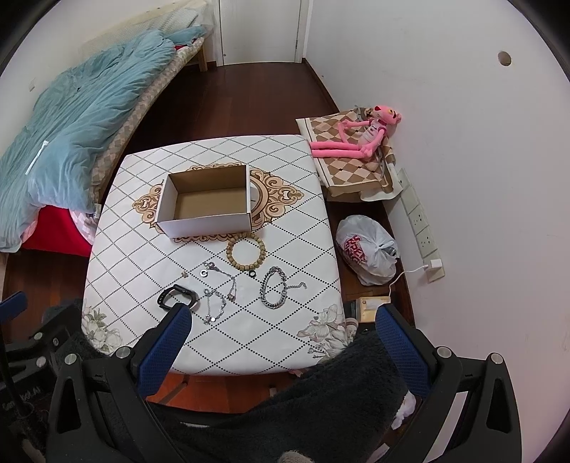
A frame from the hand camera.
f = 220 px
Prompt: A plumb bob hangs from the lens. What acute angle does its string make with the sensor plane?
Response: 62 degrees

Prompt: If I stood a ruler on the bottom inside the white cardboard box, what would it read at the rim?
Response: 6.9 centimeters

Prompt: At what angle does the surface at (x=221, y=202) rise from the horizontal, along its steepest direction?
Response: 1 degree

